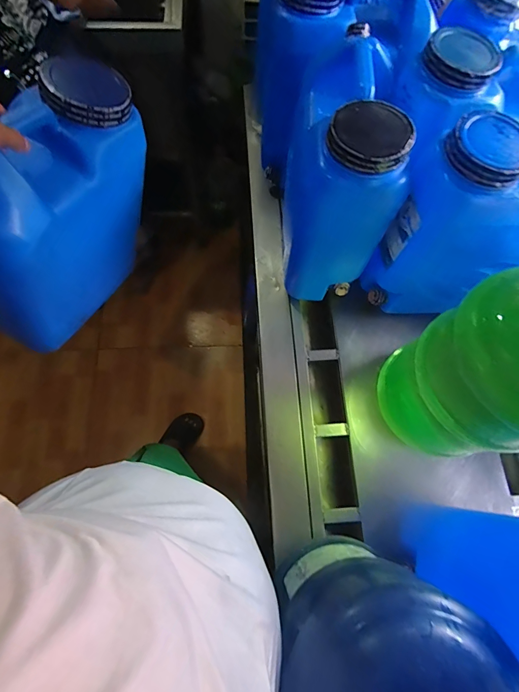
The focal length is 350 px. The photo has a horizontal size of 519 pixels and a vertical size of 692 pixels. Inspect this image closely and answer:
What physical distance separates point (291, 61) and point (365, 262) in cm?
40.7

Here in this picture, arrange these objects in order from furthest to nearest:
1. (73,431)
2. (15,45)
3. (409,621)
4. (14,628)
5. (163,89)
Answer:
(73,431) > (163,89) > (15,45) > (409,621) > (14,628)

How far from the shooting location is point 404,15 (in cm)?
68.1

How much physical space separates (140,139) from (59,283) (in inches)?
10.74

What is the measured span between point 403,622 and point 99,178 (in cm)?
68.0

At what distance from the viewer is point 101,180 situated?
0.53 m

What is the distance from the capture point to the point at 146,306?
1.53 meters

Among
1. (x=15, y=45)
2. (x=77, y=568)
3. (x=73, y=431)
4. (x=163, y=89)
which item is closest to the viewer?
(x=77, y=568)

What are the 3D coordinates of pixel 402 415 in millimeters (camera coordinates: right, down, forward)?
(313, 153, 770)

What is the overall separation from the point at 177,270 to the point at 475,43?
1236mm

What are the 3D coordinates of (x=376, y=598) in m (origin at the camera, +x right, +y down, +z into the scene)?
(0.129, 0.278, 0.387)

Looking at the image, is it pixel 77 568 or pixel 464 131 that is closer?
pixel 77 568

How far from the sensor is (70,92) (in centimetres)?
52.8

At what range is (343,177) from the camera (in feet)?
1.74

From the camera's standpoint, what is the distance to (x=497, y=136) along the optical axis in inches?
19.87

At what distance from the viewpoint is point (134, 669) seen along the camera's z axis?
6.71 inches

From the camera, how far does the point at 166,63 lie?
2.932 feet

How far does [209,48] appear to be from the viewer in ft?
4.52

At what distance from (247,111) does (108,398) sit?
1152 mm

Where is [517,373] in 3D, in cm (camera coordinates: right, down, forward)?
(34.4, 3.6, 46.9)

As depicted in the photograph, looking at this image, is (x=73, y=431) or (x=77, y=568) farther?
(x=73, y=431)

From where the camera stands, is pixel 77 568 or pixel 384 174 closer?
pixel 77 568

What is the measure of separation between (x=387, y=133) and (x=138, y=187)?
427 mm
